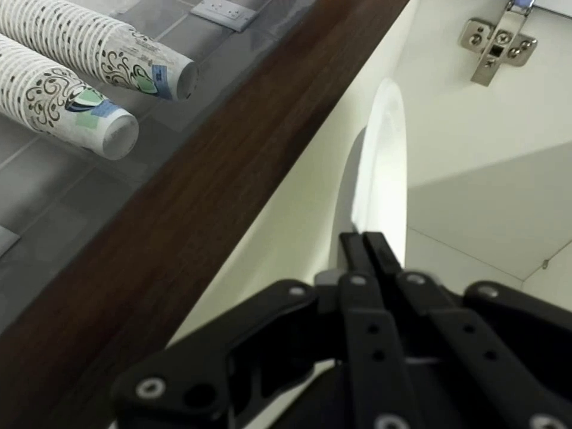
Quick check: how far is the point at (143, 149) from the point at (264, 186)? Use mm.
513 millimeters or so.
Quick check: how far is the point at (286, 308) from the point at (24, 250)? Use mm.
560 millimeters or so.
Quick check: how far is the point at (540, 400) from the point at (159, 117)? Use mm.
702 millimeters or so.
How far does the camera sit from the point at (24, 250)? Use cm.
Approximately 55.9 centimeters.
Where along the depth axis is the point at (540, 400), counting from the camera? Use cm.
About 7.4 centimeters from the camera.
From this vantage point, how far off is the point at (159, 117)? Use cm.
Its depth is about 70.4 centimeters.
